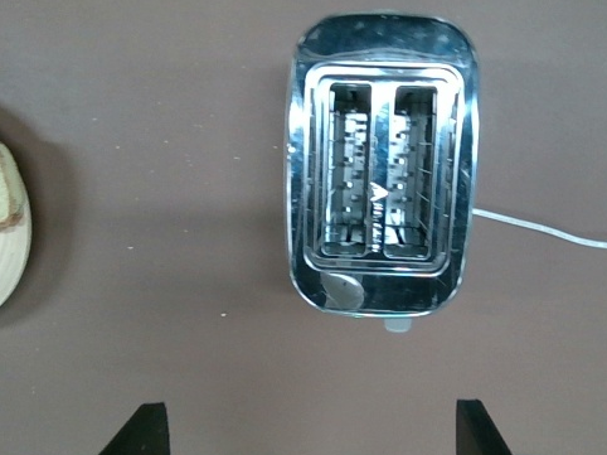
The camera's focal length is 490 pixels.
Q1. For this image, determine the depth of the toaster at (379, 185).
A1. About 39.4 cm.

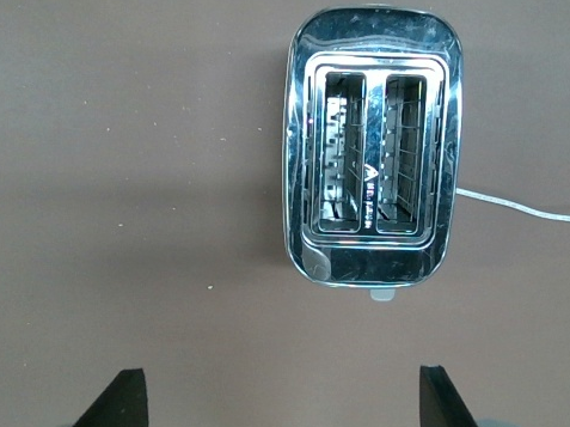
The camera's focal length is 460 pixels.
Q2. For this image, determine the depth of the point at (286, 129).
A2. About 40.4 cm.

